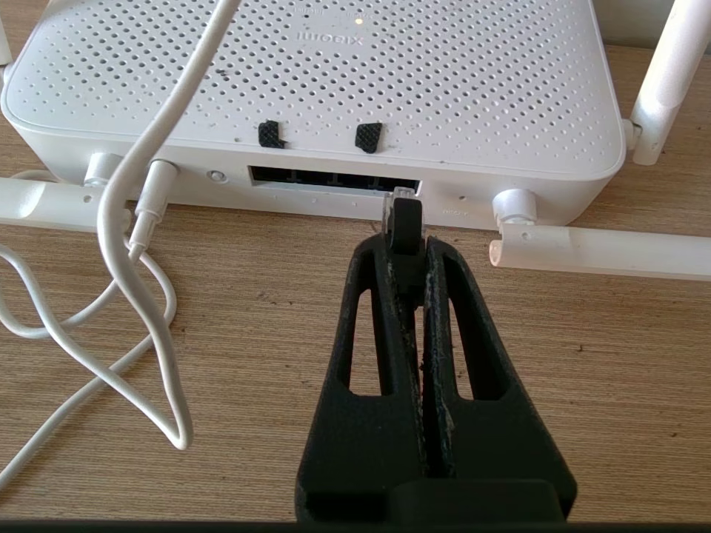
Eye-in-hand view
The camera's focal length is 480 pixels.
Operator: What's the depth to the spot at pixel x=252, y=374? Reply in plain English.
Robot: The estimated depth of the spot at pixel x=252, y=374 from the camera is 174 millimeters.
Operator: What distance is the spot at pixel x=24, y=276 from the camera at? Reply in plain English.
Robot: The z-distance from the camera to the spot at pixel x=24, y=276 is 165 millimeters.
Operator: Of the spot at pixel x=93, y=416 and the spot at pixel x=198, y=189, is the latter farther from the camera? True or false?
Robot: true
Operator: As seen in the photo, which lies farther from the camera: the spot at pixel x=220, y=377 or the spot at pixel x=685, y=183? Reply in plain English.
Robot: Of the spot at pixel x=220, y=377 and the spot at pixel x=685, y=183, the one sitting further away is the spot at pixel x=685, y=183.
Operator: Estimate depth: the spot at pixel x=683, y=119. Reply in plain English.
Robot: The camera sees the spot at pixel x=683, y=119 at a depth of 237 millimeters.
Operator: Find the distance between the spot at pixel x=683, y=119 and the spot at pixel x=685, y=183. Reply in plain English.
Robot: Between the spot at pixel x=683, y=119 and the spot at pixel x=685, y=183, the distance is 41 millimeters.
Operator: Give the 3D distance separating the spot at pixel x=24, y=276 and the spot at pixel x=252, y=374. Reply in plain English.
Robot: The straight-line distance between the spot at pixel x=24, y=276 and the spot at pixel x=252, y=374 is 84 millimeters.
